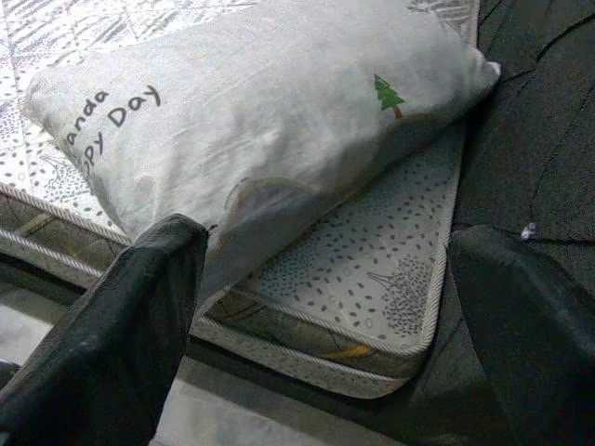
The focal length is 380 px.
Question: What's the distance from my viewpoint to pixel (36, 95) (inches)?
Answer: Depth: 17.8 inches.

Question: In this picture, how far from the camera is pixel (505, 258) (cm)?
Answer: Pixel (505, 258) sits about 7.8 centimeters away.

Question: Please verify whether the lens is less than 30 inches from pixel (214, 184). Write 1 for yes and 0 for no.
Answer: 1

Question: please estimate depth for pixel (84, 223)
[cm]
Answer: Pixel (84, 223) sits about 47.7 centimeters away.

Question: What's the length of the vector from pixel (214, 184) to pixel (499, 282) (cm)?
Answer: Straight line: 31.0 centimeters.

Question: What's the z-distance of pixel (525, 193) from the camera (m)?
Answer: Maybe 0.371 meters.

